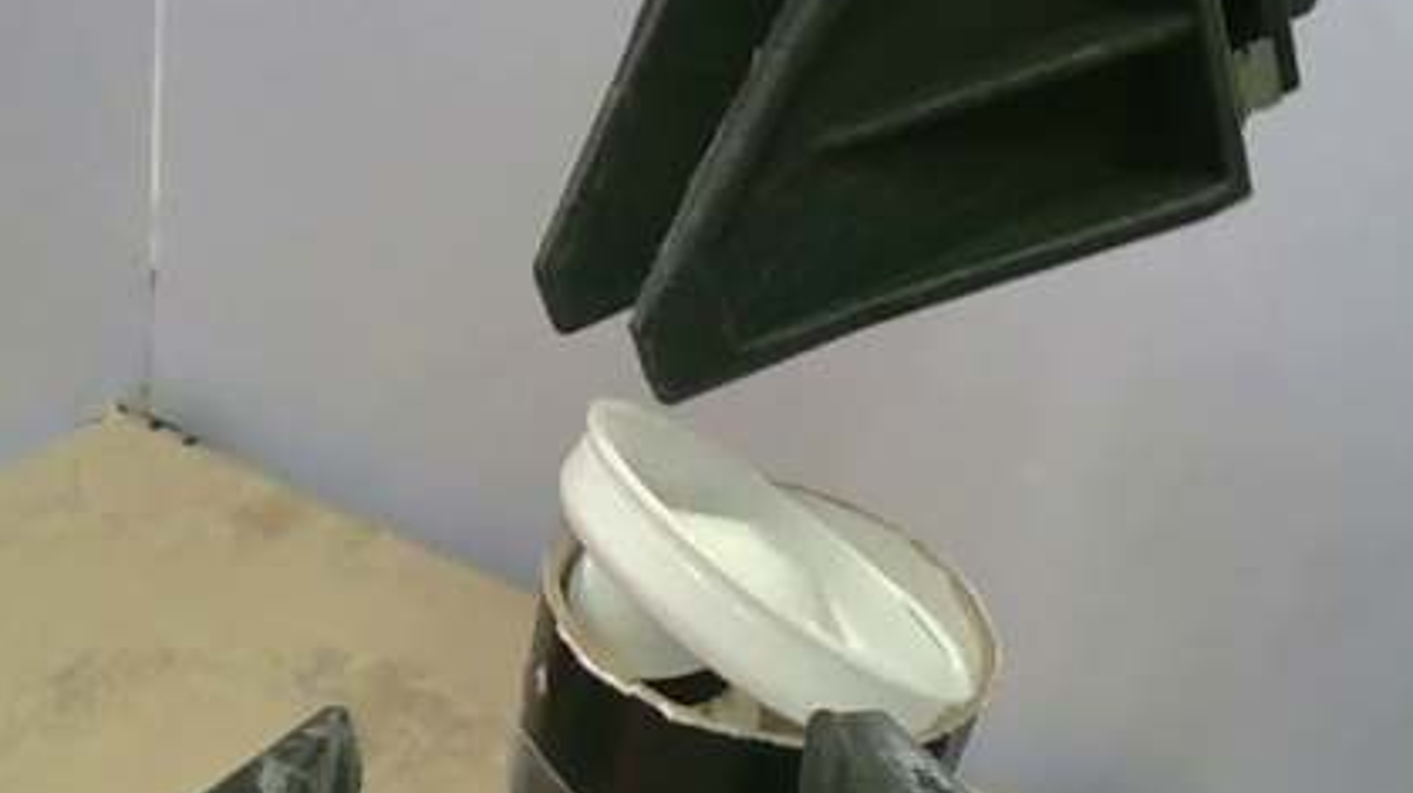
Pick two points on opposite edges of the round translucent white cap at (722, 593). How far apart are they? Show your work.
True size ≈ 5.8 cm
Opposite edges: (561, 485), (923, 727)
Size in pixels = √((923 - 561)² + (727 - 485)²) = 435 px
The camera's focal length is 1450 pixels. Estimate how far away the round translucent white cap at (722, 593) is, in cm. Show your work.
Distance = focal length × true size / size in pixels = 1450 × 5.8 / 435 = 19.3 cm
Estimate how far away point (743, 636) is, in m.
0.183
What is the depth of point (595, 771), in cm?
19.6
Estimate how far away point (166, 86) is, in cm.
88.7
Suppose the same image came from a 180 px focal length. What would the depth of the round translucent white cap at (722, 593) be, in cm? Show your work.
Distance = focal length × true size / size in pixels = 180 × 5.8 / 435 = 2.4 cm
